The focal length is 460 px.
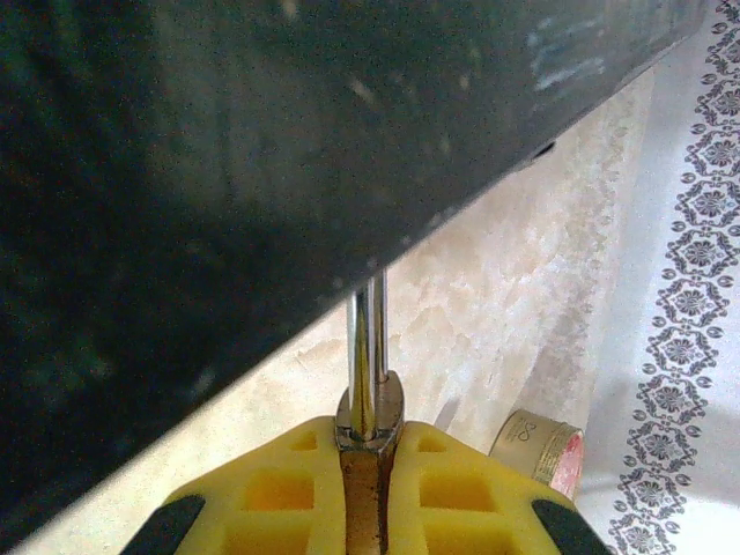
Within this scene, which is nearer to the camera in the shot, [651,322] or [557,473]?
[557,473]

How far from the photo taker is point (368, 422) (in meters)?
0.082

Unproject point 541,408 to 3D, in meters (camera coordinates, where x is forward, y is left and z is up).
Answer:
(0.375, -0.148, -0.105)

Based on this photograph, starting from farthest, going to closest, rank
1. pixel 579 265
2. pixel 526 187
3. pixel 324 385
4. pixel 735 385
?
pixel 735 385
pixel 579 265
pixel 526 187
pixel 324 385

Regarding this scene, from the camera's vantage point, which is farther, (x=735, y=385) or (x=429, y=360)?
(x=735, y=385)

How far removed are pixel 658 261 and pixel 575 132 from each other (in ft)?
1.099

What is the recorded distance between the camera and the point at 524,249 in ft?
0.931

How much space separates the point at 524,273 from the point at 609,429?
413 mm

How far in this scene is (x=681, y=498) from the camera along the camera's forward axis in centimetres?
53.2

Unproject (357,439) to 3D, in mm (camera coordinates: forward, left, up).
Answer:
(80, 1, -28)

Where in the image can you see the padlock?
(372, 399)

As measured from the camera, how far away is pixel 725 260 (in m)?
0.523

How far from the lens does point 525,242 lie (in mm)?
282

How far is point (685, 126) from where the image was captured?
556 mm

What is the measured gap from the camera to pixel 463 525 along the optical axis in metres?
0.058

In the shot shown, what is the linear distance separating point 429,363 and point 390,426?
0.437 ft

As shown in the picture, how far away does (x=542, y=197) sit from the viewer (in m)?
0.293

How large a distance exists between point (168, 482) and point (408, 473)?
0.077 meters
